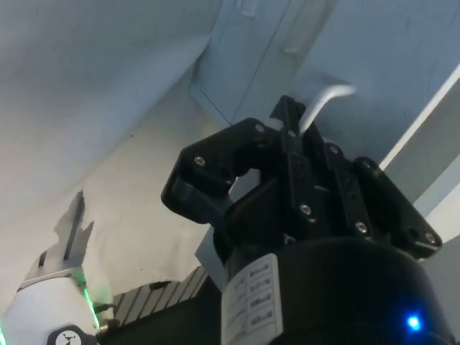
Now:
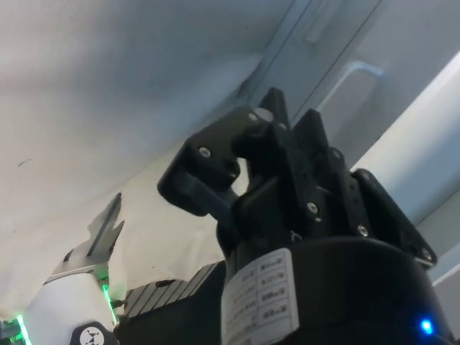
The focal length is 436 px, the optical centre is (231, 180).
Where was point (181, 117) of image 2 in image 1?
[129, 108]
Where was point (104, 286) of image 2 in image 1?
[86, 290]
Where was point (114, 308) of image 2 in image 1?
[99, 312]
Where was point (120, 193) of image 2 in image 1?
[81, 192]
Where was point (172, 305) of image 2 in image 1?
[174, 308]
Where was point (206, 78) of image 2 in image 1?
[149, 65]
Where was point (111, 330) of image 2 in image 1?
[92, 334]
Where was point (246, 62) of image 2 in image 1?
[191, 45]
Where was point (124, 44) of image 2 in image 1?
[47, 34]
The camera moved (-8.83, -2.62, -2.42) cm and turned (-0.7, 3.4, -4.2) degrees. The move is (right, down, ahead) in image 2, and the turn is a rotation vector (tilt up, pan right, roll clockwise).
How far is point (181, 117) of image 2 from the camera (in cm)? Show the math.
Match in image 1: (129, 108)
Lens distortion: small
Corrected for the turn = (129, 108) rotated by (0.7, -3.4, 4.2) degrees = (107, 93)
Shift in x = 107 - 181 = -74 px
Pixels from centre = 107 - 231 = -124 px
Depth = (focal length * move right - pixels from centre * move ahead) / shift = (436 * (-8.83) - (-124) * (-2.42)) / (-74) = (-3849.88 - 300.08) / (-74) = -4149.96 / (-74) = 56.1 cm
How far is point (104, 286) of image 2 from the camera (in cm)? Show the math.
Match in image 1: (86, 290)
Lens distortion: small
Corrected for the turn = (86, 290) rotated by (0.7, -3.4, 4.2) degrees = (49, 275)
Shift in x = 49 - 104 = -55 px
Pixels from centre = 49 - 231 = -182 px
Depth = (focal length * move right - pixels from centre * move ahead) / shift = (436 * (-8.83) - (-182) * (-2.42)) / (-55) = (-3849.88 - 440.44) / (-55) = -4290.32 / (-55) = 78.0 cm
